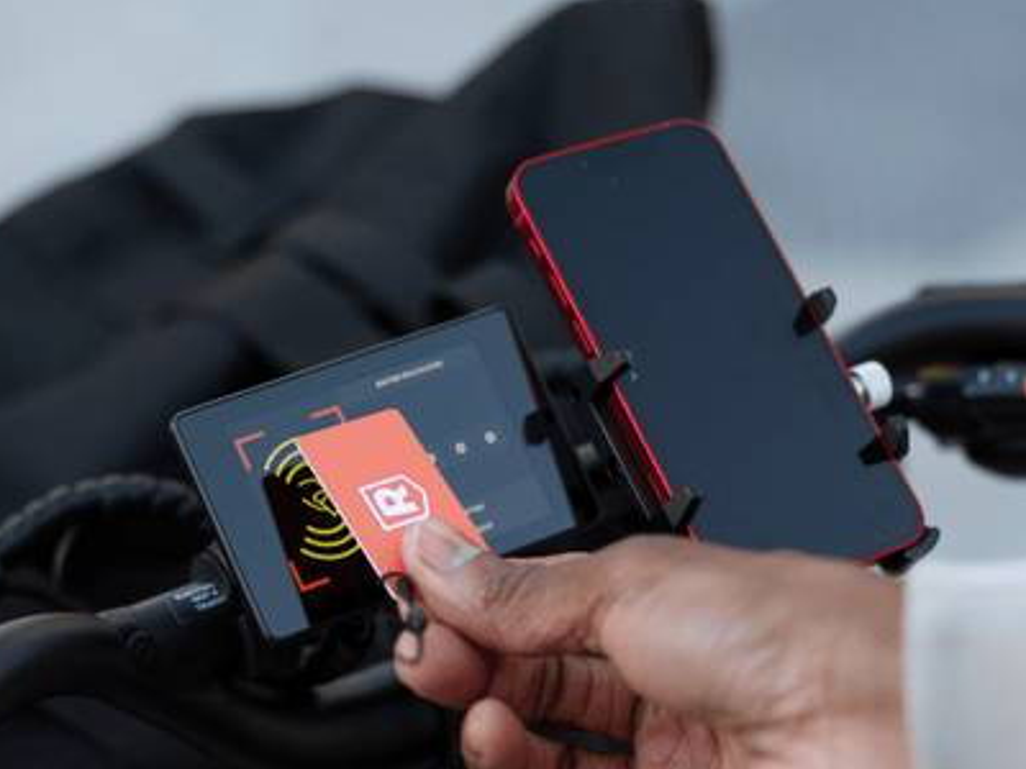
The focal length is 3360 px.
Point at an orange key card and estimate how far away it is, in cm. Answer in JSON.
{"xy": [383, 483], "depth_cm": 95.5}
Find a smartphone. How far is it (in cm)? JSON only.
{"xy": [709, 347], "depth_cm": 101.2}
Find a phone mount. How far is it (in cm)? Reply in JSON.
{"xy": [686, 501], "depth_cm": 96.6}
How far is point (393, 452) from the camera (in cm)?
96.1
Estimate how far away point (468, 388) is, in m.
0.98
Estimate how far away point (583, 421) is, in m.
1.02
